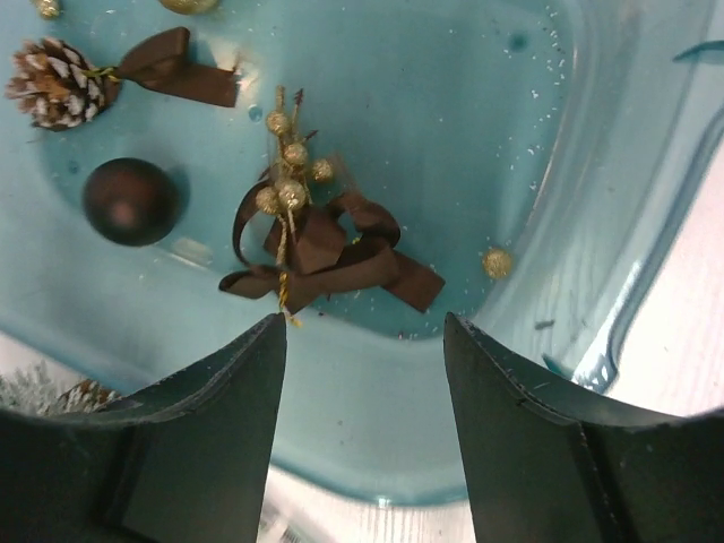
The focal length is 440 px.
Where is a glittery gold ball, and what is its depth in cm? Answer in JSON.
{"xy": [496, 260], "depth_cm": 20.6}
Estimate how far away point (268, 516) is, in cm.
27.8
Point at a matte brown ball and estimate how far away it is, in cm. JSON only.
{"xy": [131, 200], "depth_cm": 22.0}
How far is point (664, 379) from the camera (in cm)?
20.2
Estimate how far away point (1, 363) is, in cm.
32.6
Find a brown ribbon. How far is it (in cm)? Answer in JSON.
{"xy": [160, 65], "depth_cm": 22.9}
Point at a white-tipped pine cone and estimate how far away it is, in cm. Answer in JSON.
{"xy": [51, 87], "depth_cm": 22.6}
